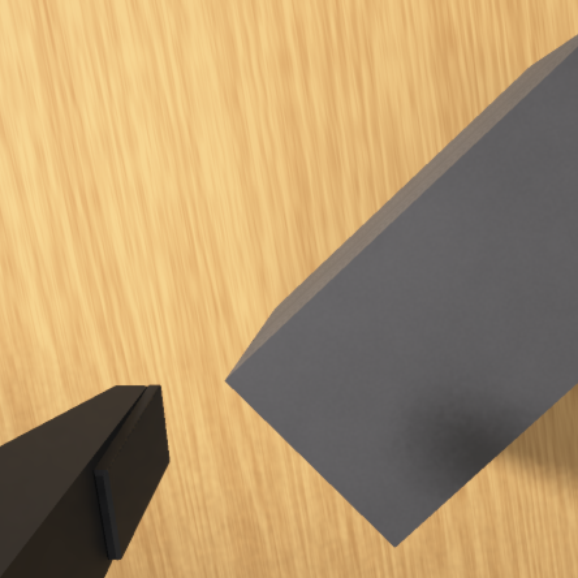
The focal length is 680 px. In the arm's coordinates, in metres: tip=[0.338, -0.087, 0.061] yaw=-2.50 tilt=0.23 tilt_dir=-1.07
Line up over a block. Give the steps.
Block: at (503, 274)
Going straight down, the gripper lands at: (434, 354)
Error right in the picture ≈ 0.013 m
Error up in the picture ≈ 0.015 m
Picture right, in the arm's axes = (cos(yaw), sin(yaw)) = (cos(-2.50), sin(-2.50)) = (-0.801, -0.598)
Picture up, in the arm's axes = (-sin(yaw), cos(yaw)) = (0.598, -0.801)
Move = error right * picture right + error up * picture up = 0.013 * (-0.801, -0.598) + 0.015 * (0.598, -0.801) = (-0.001, -0.020) m
New position = tip + move = (0.338, -0.087) + (-0.001, -0.020) = (0.337, -0.107) m
Distance to move = sqrt((-0.001)^2 + (-0.020)^2) = 0.02002 m
Lined up before moving (within 0.02 m)? 0.02002 >= 0.02, so no
